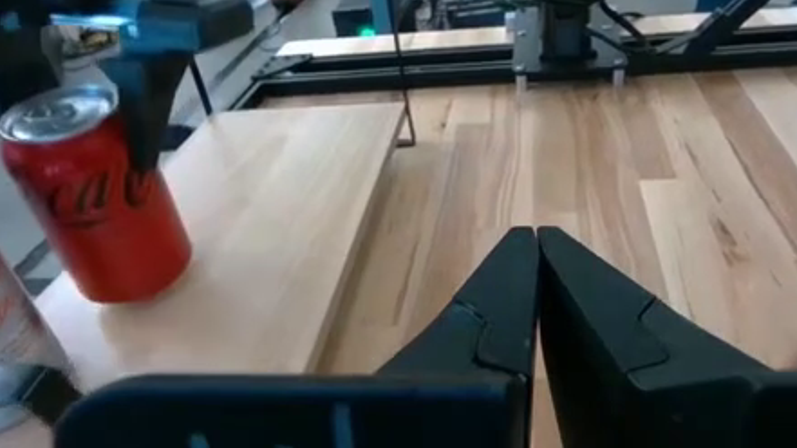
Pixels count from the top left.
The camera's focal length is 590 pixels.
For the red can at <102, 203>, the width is two inches.
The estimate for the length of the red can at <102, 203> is five inches.
